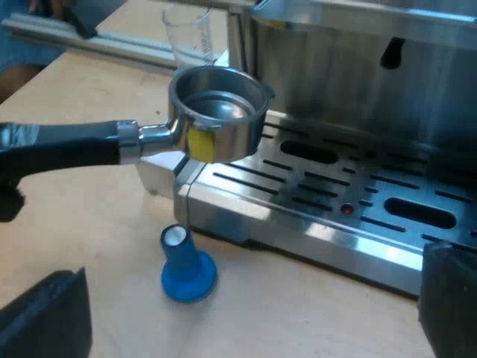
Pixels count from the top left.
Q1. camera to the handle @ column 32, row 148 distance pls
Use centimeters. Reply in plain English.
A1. The distance between the lens and the handle @ column 32, row 148 is 24.5 centimeters.

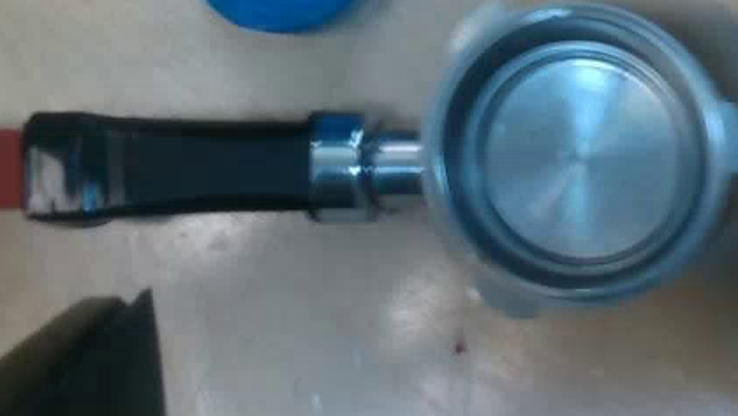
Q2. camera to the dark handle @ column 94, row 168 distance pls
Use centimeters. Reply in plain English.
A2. The distance between the lens and the dark handle @ column 94, row 168 is 24.5 centimeters.

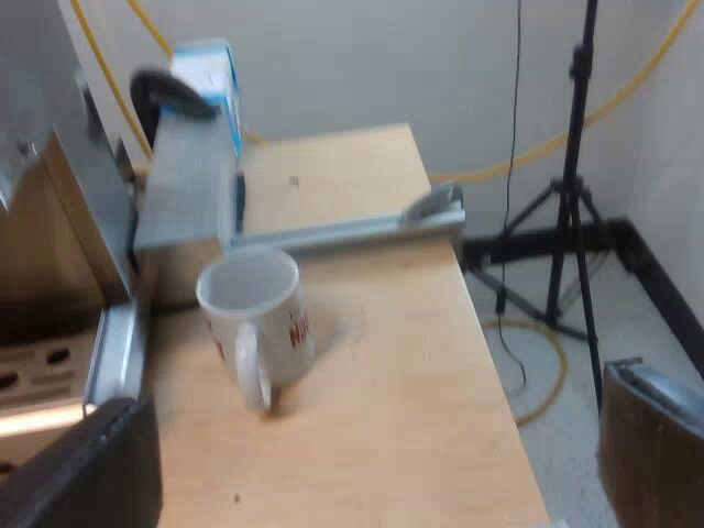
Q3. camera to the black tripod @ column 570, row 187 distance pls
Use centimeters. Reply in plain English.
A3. The distance between the lens and the black tripod @ column 570, row 187 is 126.7 centimeters.

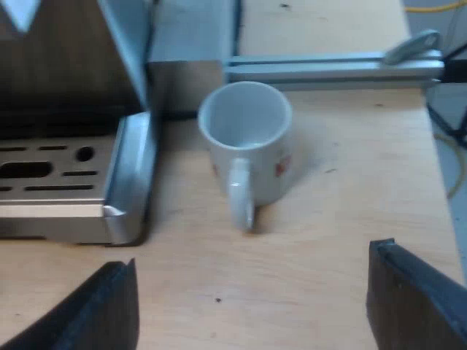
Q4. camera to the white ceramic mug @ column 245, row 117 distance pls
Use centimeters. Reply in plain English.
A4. The distance between the lens and the white ceramic mug @ column 245, row 117 is 43.8 centimeters.

